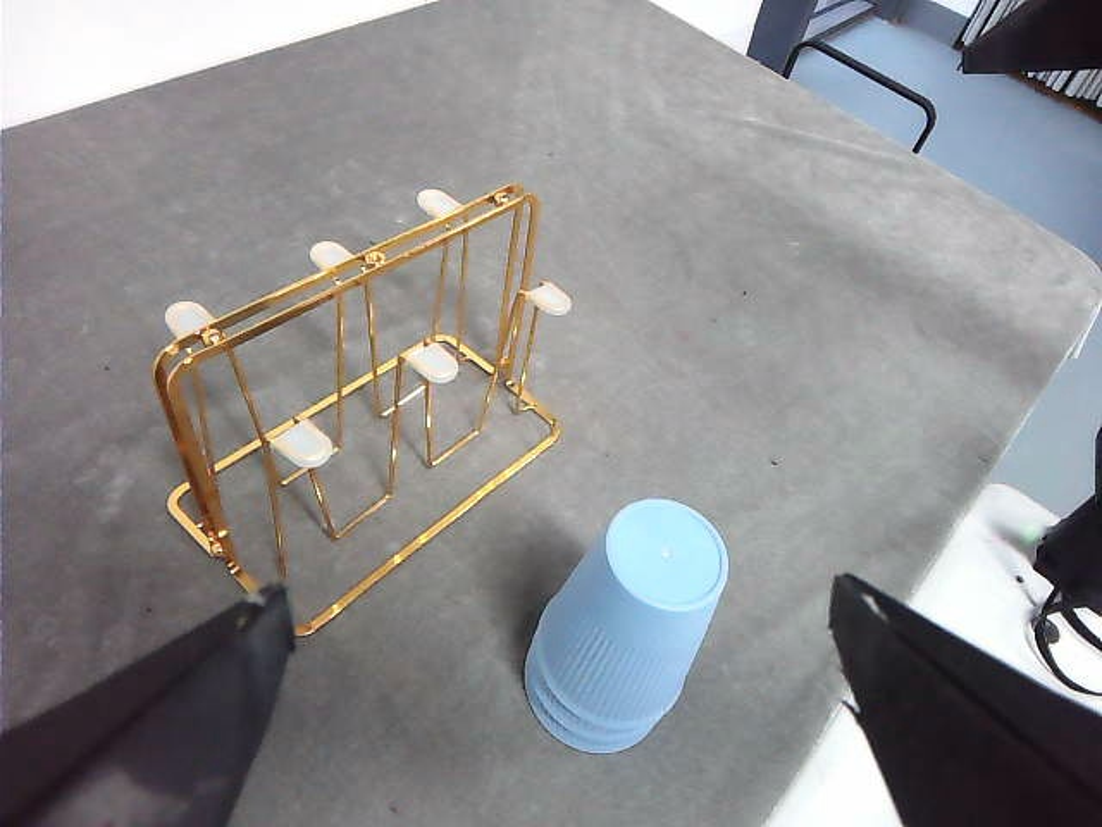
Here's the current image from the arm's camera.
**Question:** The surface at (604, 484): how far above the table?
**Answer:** ~0.0 cm

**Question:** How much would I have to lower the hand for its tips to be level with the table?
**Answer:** ~33.9 cm

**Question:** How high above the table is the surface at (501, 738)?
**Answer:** ~0.0 cm

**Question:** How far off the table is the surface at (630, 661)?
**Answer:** ~10.6 cm

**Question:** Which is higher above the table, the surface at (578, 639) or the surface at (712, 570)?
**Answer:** the surface at (712, 570)

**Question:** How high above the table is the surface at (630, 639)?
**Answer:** ~12.3 cm

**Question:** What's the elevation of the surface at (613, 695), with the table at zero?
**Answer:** ~7.0 cm

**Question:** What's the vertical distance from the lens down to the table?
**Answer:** ~45.1 cm

